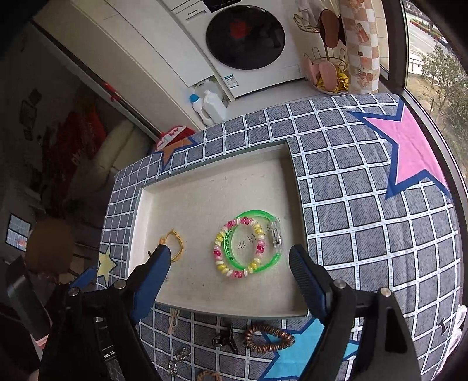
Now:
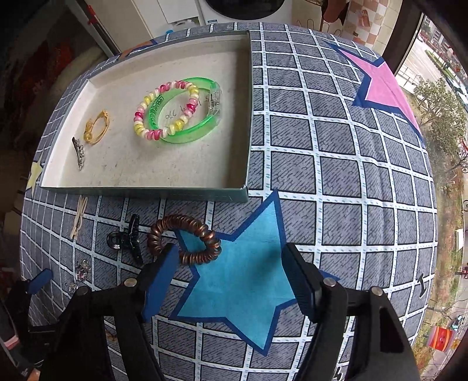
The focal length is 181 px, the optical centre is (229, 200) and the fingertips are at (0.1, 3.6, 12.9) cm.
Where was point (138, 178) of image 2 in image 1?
[226, 297]
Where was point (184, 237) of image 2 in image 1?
[268, 335]
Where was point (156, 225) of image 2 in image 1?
[248, 330]
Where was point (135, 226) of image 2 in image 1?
[231, 331]
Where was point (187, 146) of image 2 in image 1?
[261, 274]
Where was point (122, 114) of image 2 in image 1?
[194, 236]
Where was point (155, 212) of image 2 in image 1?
[244, 320]
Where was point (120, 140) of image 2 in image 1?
[200, 263]
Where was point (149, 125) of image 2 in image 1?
[227, 259]
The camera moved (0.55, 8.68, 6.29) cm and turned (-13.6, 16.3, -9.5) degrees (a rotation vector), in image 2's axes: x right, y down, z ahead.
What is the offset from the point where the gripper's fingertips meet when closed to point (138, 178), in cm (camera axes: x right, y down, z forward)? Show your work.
Match in image 1: (226, 297)
Lens distortion: too large to triangulate
Estimated depth ≈ 15.6 cm
Right of the camera ≈ -8.6 cm
Down from the camera ≈ -2.1 cm
Offset = (right, down, depth) − fingertips = (-8.6, -2.1, 15.6) − (0.1, 3.6, 12.9) = (-8.7, -5.7, 2.7) cm
Is that point where the fingertips would close? no
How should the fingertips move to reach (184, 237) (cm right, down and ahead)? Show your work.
Match in image 1: (268, 335)
Lens distortion: too large to triangulate
Estimated depth ≈ 14.0 cm
Right of the camera ≈ -3.6 cm
Down from the camera ≈ 3.0 cm
Offset = (right, down, depth) − fingertips = (-3.6, 3.0, 14.0) − (0.1, 3.6, 12.9) = (-3.7, -0.6, 1.1) cm
Is that point where the fingertips would close? maybe
